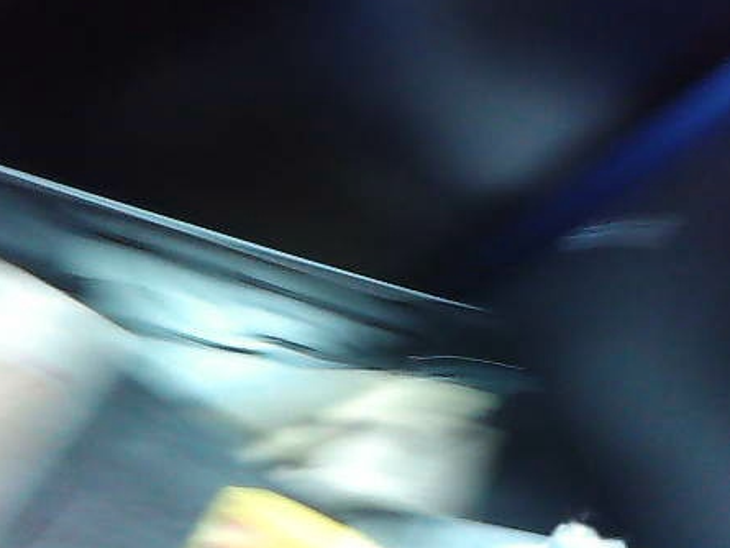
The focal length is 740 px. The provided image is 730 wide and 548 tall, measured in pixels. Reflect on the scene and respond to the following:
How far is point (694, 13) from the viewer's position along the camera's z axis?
0.357 m

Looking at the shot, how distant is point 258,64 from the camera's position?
37.7 centimetres

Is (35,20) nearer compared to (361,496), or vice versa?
(35,20)

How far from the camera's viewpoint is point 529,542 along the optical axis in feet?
2.020

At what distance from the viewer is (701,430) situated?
483 millimetres

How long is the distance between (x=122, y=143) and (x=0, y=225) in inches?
6.13

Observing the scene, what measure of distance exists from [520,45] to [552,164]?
0.300ft

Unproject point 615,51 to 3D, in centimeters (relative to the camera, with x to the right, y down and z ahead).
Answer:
(12.2, -10.9, 37.4)

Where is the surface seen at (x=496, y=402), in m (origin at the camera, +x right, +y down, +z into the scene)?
(0.093, 0.092, 0.540)

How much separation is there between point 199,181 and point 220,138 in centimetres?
3.9

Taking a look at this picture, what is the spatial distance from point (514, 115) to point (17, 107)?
268 millimetres

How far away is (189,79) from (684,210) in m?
0.262

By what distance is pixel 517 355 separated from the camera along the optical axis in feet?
1.645

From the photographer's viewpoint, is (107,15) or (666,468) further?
(666,468)

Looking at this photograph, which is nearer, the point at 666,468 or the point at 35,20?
the point at 35,20

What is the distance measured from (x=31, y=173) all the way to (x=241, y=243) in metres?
0.135

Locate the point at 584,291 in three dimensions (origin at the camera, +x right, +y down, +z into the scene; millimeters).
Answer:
(128, 10, 447)

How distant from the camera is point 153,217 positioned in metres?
0.462

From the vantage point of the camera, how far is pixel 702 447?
1.608 ft

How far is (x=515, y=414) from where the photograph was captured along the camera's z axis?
1.769 feet

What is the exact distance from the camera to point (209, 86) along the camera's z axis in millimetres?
386
